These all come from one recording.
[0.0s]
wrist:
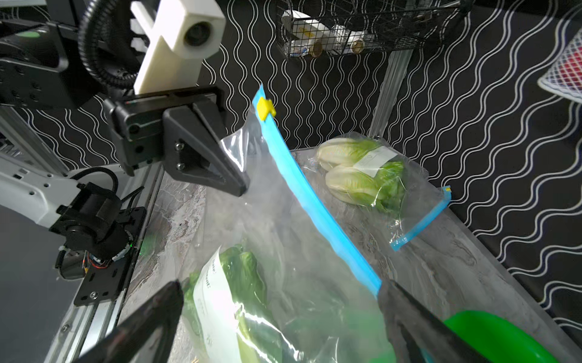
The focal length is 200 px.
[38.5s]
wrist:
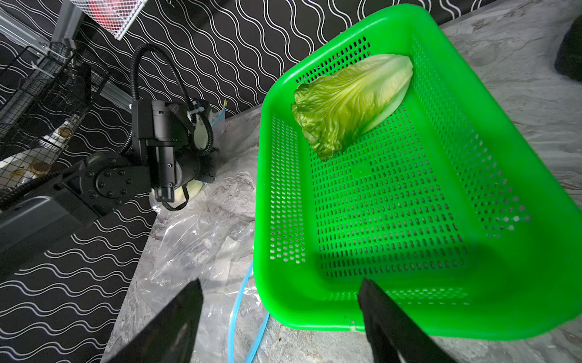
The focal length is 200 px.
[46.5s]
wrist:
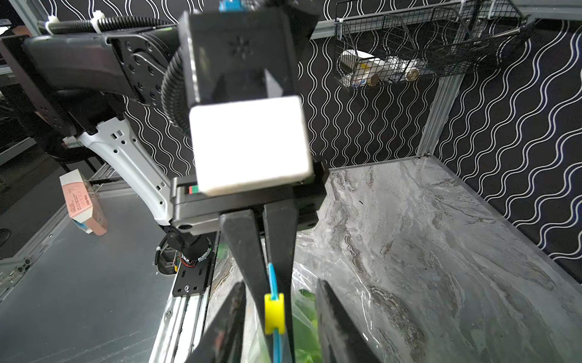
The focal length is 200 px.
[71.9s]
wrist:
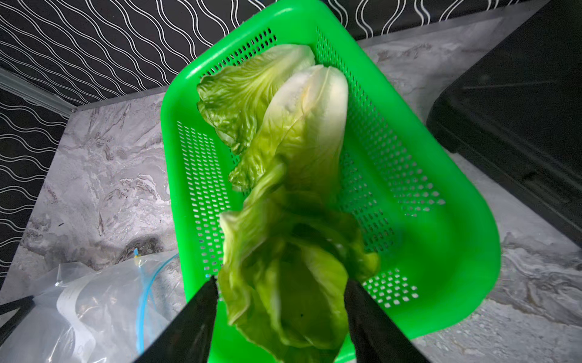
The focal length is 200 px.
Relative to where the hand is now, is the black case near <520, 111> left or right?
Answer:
right
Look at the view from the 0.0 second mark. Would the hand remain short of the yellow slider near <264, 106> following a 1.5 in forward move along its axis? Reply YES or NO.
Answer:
YES
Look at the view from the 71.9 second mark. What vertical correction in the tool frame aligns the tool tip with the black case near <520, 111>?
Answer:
up by 2.2 in
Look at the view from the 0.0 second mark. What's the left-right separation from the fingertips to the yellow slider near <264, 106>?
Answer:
left by 0.5 in
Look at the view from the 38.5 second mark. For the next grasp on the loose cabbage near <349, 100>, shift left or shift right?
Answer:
right
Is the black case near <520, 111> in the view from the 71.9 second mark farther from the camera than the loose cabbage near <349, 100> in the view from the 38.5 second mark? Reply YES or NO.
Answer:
NO
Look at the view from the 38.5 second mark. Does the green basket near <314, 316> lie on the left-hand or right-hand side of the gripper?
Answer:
right
